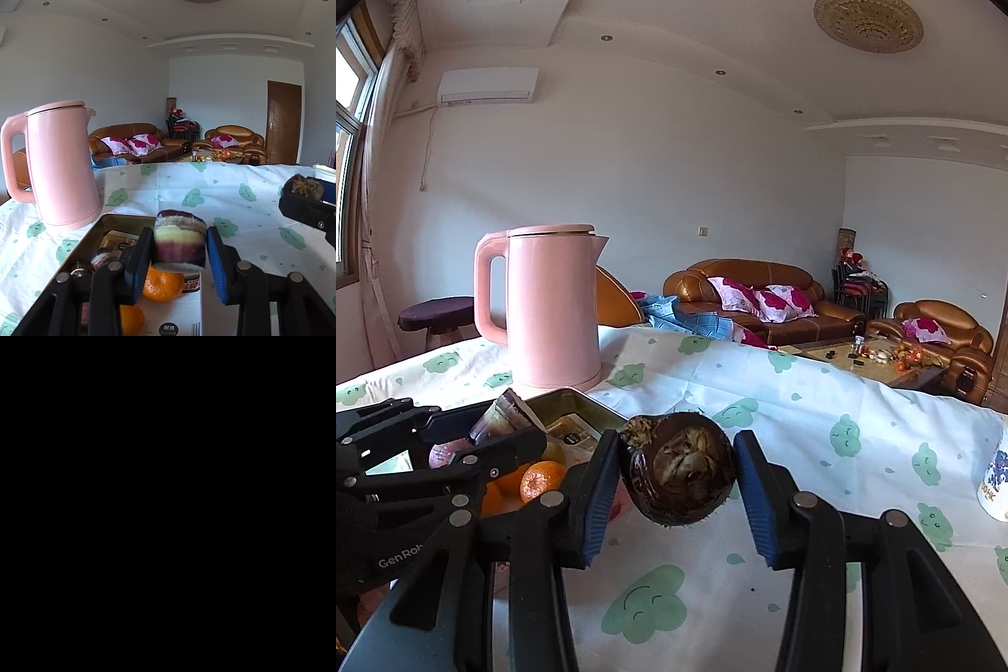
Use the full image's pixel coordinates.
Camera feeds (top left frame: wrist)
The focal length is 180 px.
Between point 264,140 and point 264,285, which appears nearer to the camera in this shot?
point 264,285

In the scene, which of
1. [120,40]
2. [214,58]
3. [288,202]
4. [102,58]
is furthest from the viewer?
[214,58]

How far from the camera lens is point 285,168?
18.56 inches

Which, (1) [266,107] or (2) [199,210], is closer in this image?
(2) [199,210]

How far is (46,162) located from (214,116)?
14.578 feet

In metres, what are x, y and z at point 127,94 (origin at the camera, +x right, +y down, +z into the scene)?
(-0.821, -1.499, 3.323)

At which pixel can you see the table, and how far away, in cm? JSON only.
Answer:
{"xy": [242, 220], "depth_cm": 31.3}

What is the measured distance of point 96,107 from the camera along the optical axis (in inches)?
106.75

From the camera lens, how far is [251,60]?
3503 mm

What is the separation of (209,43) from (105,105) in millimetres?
2667

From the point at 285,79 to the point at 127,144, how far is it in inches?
154.21

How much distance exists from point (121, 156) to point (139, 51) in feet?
9.050

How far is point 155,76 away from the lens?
4.023m

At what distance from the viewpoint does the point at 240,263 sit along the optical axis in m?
0.072

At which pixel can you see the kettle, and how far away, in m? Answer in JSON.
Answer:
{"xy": [58, 168], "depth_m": 0.262}

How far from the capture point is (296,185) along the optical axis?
10.7 centimetres

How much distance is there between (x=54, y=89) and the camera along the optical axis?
6.483ft

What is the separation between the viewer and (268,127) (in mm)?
3747

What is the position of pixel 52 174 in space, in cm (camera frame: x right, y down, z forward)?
(-19.8, 0.5, 25.8)
